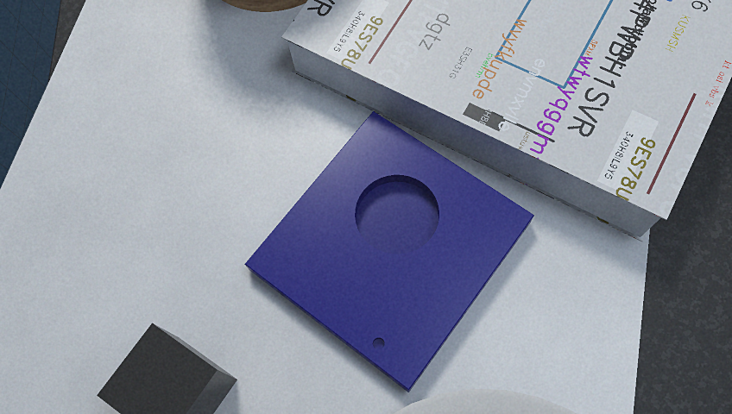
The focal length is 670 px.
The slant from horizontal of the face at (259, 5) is 89°.
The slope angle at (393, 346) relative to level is 0°.
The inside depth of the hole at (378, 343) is 0.4 cm.
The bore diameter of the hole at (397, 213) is 4.4 cm.
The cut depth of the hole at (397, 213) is 0.9 cm.
